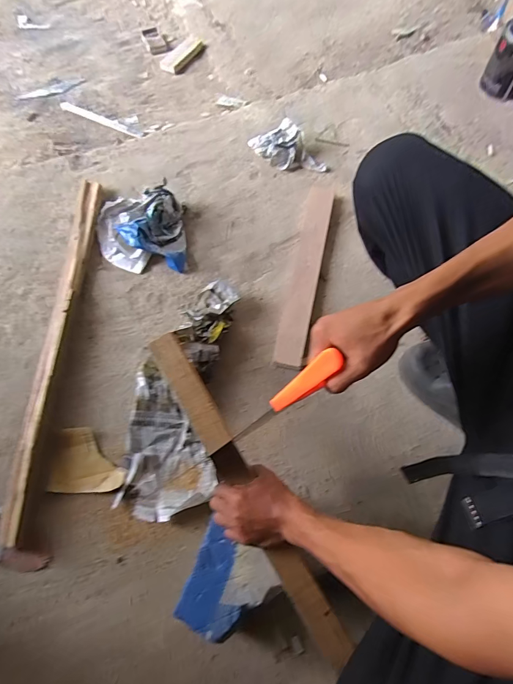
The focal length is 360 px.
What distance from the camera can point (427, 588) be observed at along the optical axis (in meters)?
0.242

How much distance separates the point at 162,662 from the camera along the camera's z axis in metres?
0.493

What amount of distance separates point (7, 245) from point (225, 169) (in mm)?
536

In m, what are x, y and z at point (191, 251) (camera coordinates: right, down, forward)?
(-0.142, -0.188, 0.867)

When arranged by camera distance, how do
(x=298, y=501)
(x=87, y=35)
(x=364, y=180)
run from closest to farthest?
(x=298, y=501) < (x=364, y=180) < (x=87, y=35)

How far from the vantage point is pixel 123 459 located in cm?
64.2

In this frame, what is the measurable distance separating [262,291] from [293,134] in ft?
1.398

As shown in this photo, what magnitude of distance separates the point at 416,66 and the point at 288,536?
1.373 m

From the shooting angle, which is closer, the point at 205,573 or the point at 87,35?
the point at 205,573

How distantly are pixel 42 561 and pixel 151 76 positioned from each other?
129.4 centimetres

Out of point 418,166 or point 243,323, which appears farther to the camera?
point 243,323

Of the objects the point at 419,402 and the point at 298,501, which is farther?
the point at 419,402

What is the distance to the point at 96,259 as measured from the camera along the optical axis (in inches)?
34.07

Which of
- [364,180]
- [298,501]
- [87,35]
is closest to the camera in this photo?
[298,501]

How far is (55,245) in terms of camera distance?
2.932ft

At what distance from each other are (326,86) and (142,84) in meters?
0.532

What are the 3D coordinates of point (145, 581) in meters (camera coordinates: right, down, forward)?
(-0.180, 0.397, 0.550)

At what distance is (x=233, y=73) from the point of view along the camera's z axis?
1238 millimetres

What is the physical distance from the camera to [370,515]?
0.570 metres

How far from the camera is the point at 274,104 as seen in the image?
3.580 ft

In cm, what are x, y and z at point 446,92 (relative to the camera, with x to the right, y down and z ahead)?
(53.4, -67.0, 108.7)

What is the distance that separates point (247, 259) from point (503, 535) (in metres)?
0.699

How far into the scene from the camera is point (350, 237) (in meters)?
0.868
